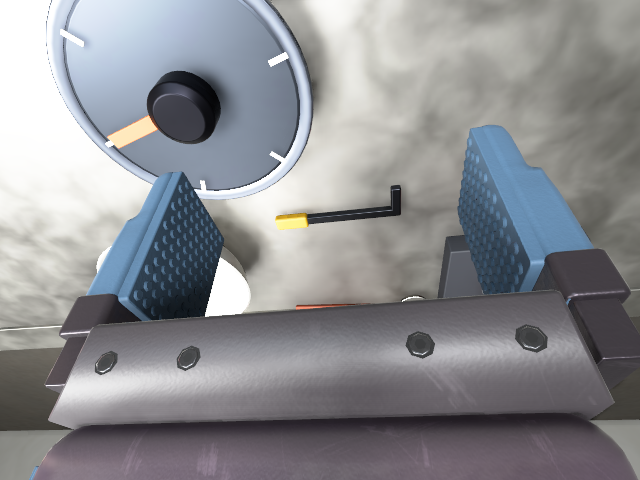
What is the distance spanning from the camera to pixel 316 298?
498 mm

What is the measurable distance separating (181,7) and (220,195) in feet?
0.492

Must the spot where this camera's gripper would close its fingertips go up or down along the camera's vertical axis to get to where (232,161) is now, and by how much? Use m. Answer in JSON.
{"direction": "up", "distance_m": 0.050}

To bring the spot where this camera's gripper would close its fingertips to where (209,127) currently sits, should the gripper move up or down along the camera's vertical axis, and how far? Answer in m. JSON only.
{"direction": "up", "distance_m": 0.064}

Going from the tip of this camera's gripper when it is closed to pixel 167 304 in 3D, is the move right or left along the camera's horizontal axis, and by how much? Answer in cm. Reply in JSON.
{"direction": "left", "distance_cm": 4.8}

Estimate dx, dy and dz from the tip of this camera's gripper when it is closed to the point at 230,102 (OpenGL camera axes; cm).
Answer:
(-6.9, 8.5, -13.4)

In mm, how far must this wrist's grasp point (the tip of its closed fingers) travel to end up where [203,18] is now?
172

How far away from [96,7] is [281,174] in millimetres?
163

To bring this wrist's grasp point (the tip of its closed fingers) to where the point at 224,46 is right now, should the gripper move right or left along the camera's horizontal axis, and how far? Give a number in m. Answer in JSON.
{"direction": "left", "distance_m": 0.066}

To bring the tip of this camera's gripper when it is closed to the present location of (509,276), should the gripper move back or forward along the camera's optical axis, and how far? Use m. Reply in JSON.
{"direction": "back", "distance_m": 0.042}

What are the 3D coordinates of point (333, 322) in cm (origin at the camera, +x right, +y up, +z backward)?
(0.3, -1.6, -6.7)

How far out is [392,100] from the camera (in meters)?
0.285

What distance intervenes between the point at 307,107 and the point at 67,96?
178 millimetres

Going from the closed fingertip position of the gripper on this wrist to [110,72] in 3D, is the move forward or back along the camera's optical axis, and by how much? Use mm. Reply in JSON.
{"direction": "forward", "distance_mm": 120}

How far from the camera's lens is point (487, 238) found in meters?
0.103

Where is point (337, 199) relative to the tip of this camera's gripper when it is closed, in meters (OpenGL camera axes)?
(0.015, 0.024, -0.233)

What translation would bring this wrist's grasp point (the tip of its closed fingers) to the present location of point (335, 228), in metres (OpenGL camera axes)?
(0.015, -0.005, -0.264)

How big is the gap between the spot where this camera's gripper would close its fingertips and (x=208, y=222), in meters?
0.048

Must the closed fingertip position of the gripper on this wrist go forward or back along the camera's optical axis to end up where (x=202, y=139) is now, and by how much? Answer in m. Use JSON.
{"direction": "forward", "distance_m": 0.135}

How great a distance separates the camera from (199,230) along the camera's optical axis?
0.429ft
